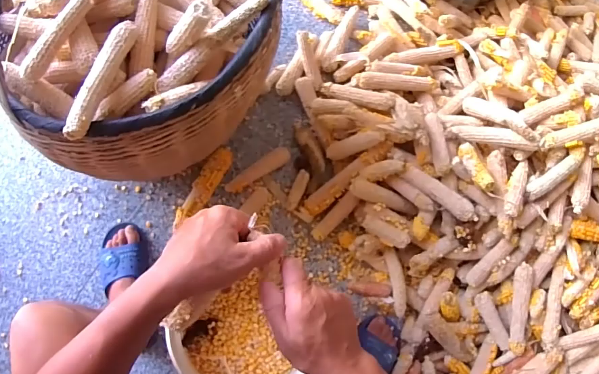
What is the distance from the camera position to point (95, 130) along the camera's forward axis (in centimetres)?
47.8

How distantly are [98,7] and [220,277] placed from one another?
44.8 centimetres

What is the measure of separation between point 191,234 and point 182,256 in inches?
1.11

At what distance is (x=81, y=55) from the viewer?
494 millimetres

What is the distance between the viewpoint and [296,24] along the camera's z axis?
3.553 feet

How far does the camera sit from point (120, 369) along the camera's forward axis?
32.8cm

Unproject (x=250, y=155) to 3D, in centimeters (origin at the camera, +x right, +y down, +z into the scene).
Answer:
(-11.4, -7.1, 95.4)

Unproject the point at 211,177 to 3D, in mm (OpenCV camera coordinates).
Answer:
(-190, -21, 886)

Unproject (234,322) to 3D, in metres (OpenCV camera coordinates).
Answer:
(-0.124, 0.242, 0.721)

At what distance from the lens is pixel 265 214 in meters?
0.915

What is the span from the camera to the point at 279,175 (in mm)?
957

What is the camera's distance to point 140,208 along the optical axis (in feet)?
2.900

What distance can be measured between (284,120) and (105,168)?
1.651 ft

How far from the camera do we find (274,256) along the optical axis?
39.5cm

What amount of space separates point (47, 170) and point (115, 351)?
708 mm

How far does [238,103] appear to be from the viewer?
1.996 feet
